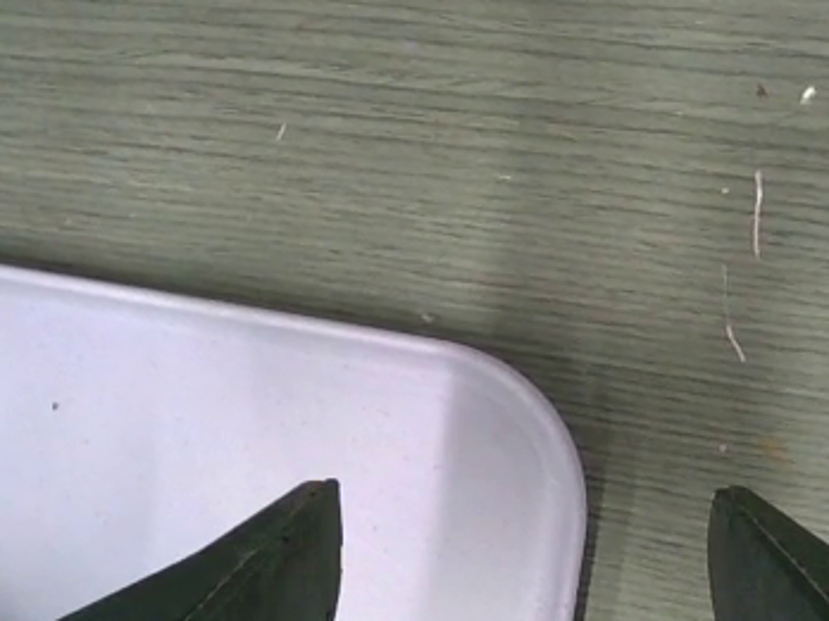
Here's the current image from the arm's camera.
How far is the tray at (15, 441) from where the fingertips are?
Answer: 6.0 in
